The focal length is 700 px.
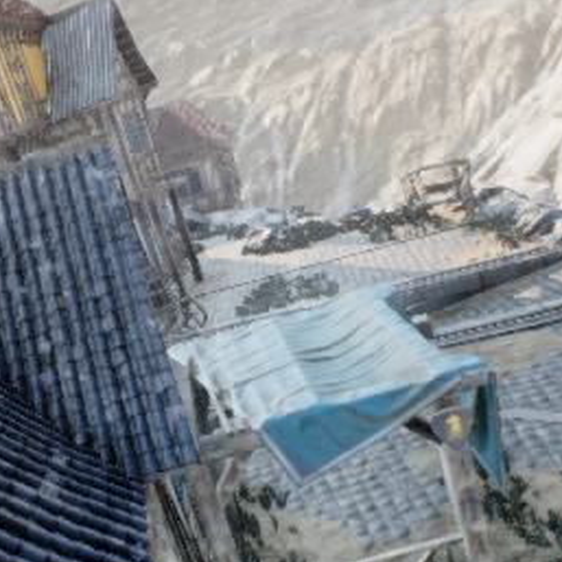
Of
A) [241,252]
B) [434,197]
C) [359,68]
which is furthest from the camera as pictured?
[359,68]

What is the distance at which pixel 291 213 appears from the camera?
101ft

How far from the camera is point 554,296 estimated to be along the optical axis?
17483 millimetres

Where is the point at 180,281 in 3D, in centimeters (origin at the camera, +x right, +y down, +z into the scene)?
(-333, 0, 2260)

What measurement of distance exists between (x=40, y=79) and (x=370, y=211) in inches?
513

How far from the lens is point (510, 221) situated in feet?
71.6

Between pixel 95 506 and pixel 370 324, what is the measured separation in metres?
4.84

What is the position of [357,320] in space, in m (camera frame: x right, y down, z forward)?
(0.94, 0.54, 9.74)

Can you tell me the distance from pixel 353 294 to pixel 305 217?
18.6 m

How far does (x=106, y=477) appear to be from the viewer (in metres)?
6.12

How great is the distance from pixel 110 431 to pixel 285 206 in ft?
184

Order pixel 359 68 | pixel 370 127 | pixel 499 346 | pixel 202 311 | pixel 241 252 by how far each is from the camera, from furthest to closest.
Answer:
pixel 359 68, pixel 370 127, pixel 241 252, pixel 202 311, pixel 499 346

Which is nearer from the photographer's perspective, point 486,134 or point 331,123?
point 486,134

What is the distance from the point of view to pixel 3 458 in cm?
552

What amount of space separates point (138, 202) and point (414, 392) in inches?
622

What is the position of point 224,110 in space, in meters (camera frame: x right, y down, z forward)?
(-6.63, -18.61, 77.84)

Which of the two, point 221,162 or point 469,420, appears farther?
point 221,162

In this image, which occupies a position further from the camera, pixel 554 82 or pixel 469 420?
pixel 554 82

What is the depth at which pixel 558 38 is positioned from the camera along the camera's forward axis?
63.7m

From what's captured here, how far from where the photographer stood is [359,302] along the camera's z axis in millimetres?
10163

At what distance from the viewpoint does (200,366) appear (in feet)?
30.9

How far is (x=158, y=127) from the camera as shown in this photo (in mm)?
36356

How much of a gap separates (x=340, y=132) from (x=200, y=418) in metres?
60.2
